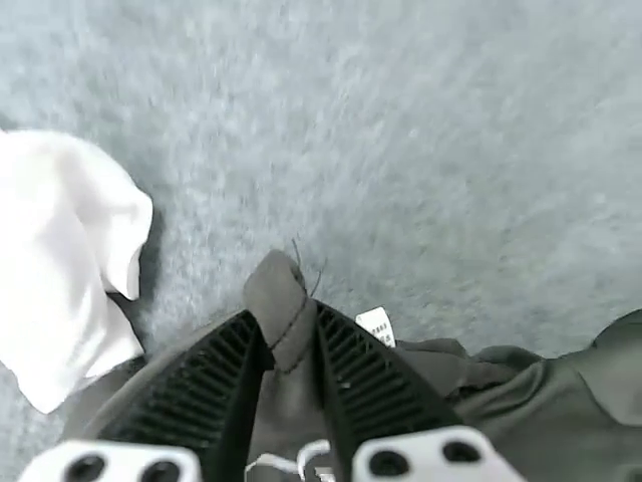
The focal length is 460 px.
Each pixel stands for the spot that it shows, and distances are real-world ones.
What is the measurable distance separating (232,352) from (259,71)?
0.616ft

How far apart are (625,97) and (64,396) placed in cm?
35.2

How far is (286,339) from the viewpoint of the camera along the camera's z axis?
119 mm

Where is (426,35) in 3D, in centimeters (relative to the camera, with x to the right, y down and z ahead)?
(6.7, -11.5, 26.2)

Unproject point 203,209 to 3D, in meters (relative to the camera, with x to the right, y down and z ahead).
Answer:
(-0.058, -0.015, 0.249)

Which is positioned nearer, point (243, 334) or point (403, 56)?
point (243, 334)

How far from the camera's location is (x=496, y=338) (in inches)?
10.36

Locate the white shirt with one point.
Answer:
[61,261]

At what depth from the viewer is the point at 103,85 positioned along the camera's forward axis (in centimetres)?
24.4

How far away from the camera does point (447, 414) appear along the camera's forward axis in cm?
8.7

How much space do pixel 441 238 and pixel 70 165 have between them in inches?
8.08

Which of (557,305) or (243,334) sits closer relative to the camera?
(243,334)

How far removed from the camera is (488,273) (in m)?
0.265

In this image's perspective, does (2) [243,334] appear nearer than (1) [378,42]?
Yes

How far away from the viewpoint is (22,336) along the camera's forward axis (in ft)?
0.753

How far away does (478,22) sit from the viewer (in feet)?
0.865

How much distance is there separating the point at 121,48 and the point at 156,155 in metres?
0.059

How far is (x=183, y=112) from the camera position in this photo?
9.77 inches
